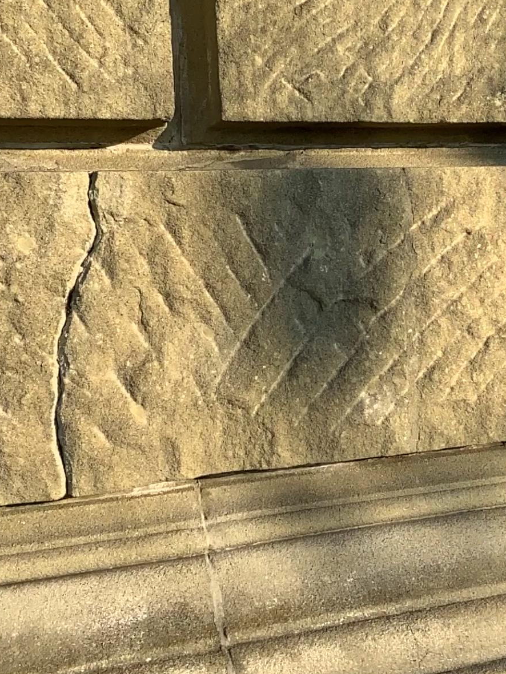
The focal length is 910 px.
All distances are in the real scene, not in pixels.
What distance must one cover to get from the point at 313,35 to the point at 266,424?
1.89ft

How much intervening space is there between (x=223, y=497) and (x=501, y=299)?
0.53 m

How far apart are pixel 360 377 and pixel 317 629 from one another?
1.19ft

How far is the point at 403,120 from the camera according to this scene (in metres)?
1.36

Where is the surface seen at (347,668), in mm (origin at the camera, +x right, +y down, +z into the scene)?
(133, 460, 1306)

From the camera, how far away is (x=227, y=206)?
1287mm

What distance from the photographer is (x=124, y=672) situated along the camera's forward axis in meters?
1.25

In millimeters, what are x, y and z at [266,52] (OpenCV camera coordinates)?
(18, -409, 1280)

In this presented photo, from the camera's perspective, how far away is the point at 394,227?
1360mm

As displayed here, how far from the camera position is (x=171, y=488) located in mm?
1339

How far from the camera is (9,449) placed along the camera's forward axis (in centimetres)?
124

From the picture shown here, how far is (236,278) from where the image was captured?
130 centimetres

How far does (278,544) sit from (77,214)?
58 centimetres

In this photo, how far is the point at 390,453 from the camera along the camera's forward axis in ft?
4.66

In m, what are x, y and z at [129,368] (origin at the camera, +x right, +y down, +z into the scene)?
(-0.17, 0.04, 1.28)

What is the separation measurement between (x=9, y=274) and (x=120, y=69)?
0.31m

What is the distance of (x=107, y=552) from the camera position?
1350 millimetres
